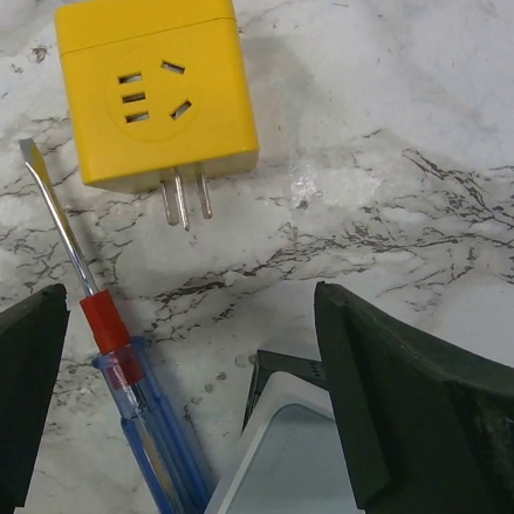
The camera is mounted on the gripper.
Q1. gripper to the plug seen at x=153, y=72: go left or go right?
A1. left

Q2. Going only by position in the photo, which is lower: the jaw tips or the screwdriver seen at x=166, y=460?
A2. the screwdriver seen at x=166, y=460

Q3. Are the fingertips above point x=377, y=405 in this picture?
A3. yes

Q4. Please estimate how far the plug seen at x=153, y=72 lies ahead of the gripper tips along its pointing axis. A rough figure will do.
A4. 2 inches

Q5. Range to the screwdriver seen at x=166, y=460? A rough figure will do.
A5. 8 inches

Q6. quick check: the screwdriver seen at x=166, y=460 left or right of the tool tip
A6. left

